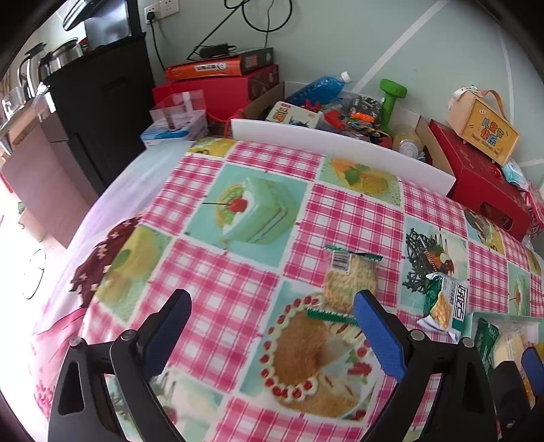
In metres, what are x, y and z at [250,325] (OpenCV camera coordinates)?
(-0.019, 0.082, 0.173)

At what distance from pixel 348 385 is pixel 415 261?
156mm

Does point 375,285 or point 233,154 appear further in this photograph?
point 233,154

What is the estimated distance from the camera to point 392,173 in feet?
0.926

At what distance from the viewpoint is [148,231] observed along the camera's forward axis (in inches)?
9.01

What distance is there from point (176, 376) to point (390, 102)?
65.3 centimetres

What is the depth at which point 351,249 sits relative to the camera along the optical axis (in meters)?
0.213

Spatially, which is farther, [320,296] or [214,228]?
[214,228]

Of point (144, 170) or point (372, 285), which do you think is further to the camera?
point (144, 170)

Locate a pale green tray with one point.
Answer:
(471, 321)

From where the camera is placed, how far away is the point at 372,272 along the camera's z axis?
17.8 cm

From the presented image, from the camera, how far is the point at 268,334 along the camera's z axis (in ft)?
0.553

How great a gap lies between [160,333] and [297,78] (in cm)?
64.6

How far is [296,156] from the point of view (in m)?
0.277

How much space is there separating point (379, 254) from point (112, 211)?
0.369m

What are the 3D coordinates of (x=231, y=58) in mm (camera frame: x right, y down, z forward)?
(-88, -386, 332)

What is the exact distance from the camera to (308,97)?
0.442 metres

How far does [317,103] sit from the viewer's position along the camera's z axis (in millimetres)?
439
